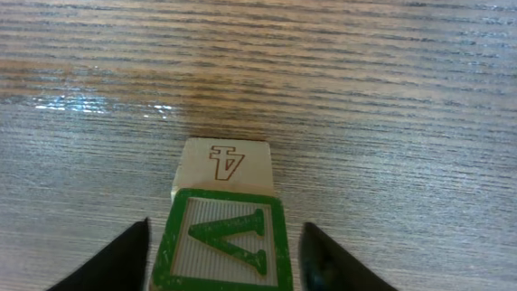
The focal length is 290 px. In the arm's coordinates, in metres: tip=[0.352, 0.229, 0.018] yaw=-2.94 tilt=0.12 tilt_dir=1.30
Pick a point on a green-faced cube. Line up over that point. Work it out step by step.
Green-faced cube: at (222, 254)
Going straight down, the gripper lands at: (229, 177)
Gap right in the image ≈ 0.001 m
Gap up in the image ≈ 0.020 m, ignoring height (the point only appears below the landing spot because of the viewpoint)
Image right, in the arm's axes = (cos(yaw), sin(yaw)) = (cos(-2.94), sin(-2.94)) = (-0.980, -0.200)
Image up, in the arm's axes = (-sin(yaw), cos(yaw)) = (0.200, -0.980)
Move = gap right · image right + gap up · image up = 0.001 · (-0.980, -0.200) + 0.020 · (0.200, -0.980) = (0.003, -0.020) m
Goal = tip + move = (0.352, 0.229) + (0.003, -0.020) = (0.355, 0.209) m
Length of the move = √(0.003² + (-0.020)²) = 0.02022 m
Lined up already (within 0.02 m)? 0.02022 ≥ 0.02, so no
